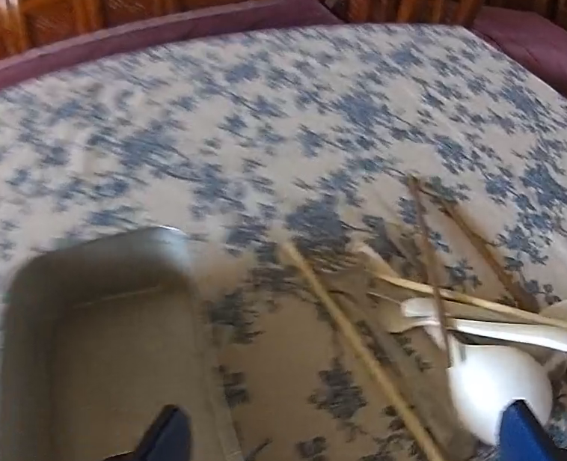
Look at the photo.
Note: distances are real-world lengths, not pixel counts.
Measured point to point, the spot at column 417, row 106 and the spot at column 241, row 255 are 29.5cm apart.
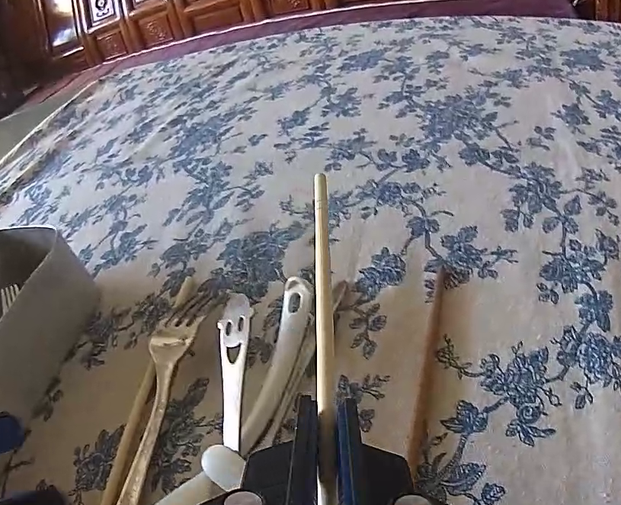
Measured point to point, the spot at column 249, row 182 and the spot at column 438, row 320 are 18.6cm apart.
